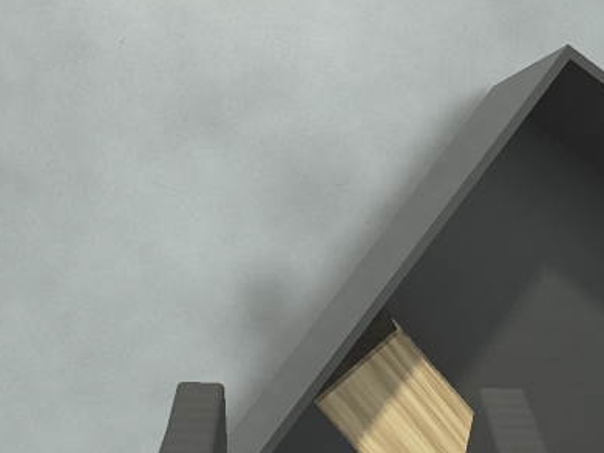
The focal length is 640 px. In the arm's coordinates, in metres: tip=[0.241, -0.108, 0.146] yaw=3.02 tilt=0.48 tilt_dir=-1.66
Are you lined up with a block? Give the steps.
Block: pixel (408, 430)
Where the gripper would land: (333, 327)
Error right in the picture ≈ 0.021 m
Error up in the picture ≈ -0.022 m
Picture right, in the arm's axes = (cos(yaw), sin(yaw)) = (cos(3.02), sin(3.02)) = (-0.993, 0.121)
Picture up, in the arm's axes = (-sin(yaw), cos(yaw)) = (-0.121, -0.993)
Move = error right × picture right + error up × picture up = 0.021 × (-0.993, 0.121) + (-0.022) × (-0.121, -0.993) = (-0.018, 0.024) m
New position = tip + move = (0.241, -0.108) + (-0.018, 0.024) = (0.223, -0.084) m
Length of the move = √((-0.018)² + 0.024²) = 0.030 m
Lined up (within 0.02 m)? 0.030 ≥ 0.02, so no
